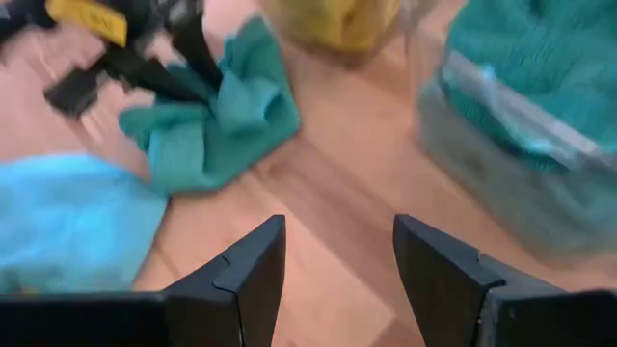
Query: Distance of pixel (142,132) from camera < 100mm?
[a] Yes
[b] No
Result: [b] No
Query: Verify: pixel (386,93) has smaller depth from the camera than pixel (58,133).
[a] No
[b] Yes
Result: [b] Yes
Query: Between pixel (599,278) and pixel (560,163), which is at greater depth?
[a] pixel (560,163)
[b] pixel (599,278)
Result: [b] pixel (599,278)
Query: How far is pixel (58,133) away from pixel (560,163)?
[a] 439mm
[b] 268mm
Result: [a] 439mm
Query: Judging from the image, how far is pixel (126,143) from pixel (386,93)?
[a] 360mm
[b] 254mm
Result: [b] 254mm
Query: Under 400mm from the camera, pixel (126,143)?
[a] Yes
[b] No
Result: [a] Yes
